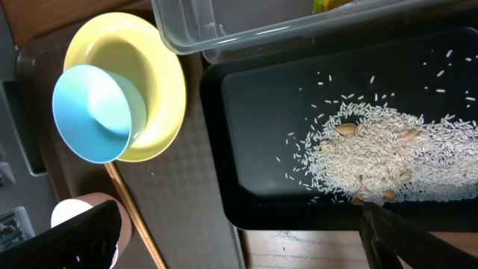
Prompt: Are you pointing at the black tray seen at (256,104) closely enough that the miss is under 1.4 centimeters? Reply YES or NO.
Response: NO

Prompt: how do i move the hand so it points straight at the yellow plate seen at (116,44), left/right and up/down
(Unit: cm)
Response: 15.6 centimeters to the left; 4.7 centimeters up

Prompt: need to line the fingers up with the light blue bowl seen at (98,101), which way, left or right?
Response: left

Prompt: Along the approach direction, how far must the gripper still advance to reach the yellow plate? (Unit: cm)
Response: approximately 25.6 centimeters

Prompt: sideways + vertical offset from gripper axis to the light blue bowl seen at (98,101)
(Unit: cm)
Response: 19.5 centimeters to the left; 2.9 centimeters down

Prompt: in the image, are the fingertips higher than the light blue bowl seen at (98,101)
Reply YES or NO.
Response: NO

